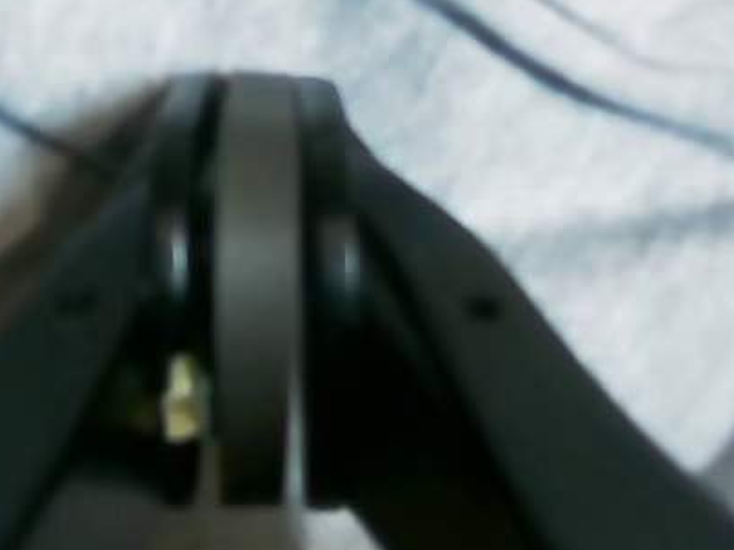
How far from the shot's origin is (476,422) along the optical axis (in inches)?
2.87

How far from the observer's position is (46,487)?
6.5 cm

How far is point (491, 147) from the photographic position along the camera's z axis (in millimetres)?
128

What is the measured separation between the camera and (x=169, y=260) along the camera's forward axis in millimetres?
91

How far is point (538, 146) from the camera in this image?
13.0cm

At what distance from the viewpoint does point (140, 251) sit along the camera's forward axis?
8.8cm

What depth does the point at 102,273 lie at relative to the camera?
8.7cm

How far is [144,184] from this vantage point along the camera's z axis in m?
0.096

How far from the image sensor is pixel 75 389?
73 mm
